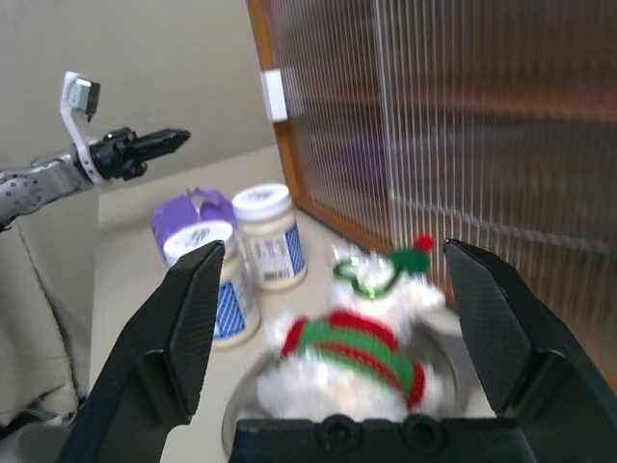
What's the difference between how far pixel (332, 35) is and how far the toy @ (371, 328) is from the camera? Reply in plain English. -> Estimated 109 mm.
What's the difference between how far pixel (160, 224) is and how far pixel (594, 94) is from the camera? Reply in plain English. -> Estimated 306 mm.
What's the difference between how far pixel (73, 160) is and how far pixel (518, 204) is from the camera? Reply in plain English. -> Estimated 243 mm.
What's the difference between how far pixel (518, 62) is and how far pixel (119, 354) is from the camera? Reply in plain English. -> Estimated 129 mm.
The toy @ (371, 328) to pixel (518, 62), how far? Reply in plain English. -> Around 160 mm.
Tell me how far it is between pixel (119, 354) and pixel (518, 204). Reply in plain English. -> Approximately 227 mm.
